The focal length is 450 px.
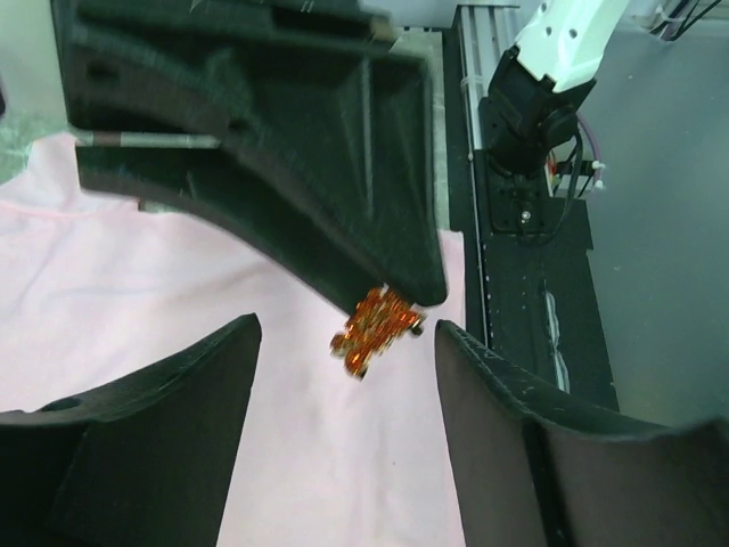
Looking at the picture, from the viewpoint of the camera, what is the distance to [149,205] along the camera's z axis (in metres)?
0.500

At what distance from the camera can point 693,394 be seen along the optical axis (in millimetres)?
426

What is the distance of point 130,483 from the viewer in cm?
6.9

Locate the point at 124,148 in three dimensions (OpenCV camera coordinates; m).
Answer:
(-0.080, -0.043, 0.149)

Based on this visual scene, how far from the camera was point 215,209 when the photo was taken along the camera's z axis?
15.9cm

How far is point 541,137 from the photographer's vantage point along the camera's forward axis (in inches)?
17.19

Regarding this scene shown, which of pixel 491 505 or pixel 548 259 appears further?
pixel 548 259

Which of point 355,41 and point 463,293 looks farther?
point 463,293

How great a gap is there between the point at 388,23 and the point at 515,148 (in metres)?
0.379

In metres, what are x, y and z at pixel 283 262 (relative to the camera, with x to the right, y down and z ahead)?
(-0.030, -0.005, 0.166)

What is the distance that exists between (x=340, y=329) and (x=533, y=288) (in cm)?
20.8

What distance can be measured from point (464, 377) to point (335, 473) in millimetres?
325

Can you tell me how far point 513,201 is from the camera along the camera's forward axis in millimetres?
505

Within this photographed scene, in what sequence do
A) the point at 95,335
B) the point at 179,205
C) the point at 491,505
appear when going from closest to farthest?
1. the point at 491,505
2. the point at 179,205
3. the point at 95,335

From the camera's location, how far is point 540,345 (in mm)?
443

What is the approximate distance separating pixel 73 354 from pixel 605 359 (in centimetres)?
52.0

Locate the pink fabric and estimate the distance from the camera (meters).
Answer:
(171,296), 0.453 meters

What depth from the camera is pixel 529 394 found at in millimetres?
86
